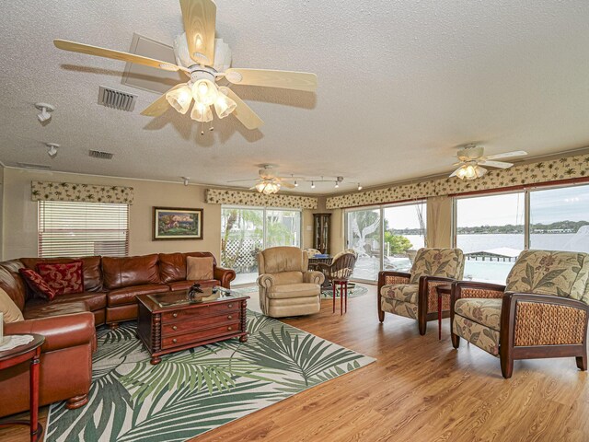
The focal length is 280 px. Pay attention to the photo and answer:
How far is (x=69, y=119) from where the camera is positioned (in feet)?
8.98

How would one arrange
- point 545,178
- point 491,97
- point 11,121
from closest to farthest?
1. point 491,97
2. point 11,121
3. point 545,178

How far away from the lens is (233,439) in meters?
1.77

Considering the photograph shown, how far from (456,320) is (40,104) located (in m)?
4.48

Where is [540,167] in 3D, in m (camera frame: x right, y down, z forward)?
(3.60, -0.79, 4.16)

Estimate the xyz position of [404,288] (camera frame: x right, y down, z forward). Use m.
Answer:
(1.47, 0.90, 3.80)

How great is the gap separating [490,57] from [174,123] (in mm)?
2696

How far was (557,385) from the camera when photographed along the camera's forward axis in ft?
7.86

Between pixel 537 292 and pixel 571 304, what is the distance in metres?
0.26

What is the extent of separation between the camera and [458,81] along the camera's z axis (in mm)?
2074

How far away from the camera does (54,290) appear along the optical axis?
3680mm

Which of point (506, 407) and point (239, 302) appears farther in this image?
point (239, 302)

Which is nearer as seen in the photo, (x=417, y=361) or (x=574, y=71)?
(x=574, y=71)

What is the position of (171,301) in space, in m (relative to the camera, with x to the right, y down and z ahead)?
(-1.36, 0.89, 3.16)

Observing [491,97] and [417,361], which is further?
[417,361]

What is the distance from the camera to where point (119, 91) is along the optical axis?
222cm

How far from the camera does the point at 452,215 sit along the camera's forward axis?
542 centimetres

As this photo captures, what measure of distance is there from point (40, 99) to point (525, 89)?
12.6 feet

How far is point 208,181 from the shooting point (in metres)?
6.14

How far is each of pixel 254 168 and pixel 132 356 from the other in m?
3.12

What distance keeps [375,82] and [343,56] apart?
42cm

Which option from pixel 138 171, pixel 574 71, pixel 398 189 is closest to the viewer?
pixel 574 71

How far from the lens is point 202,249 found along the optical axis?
6496mm
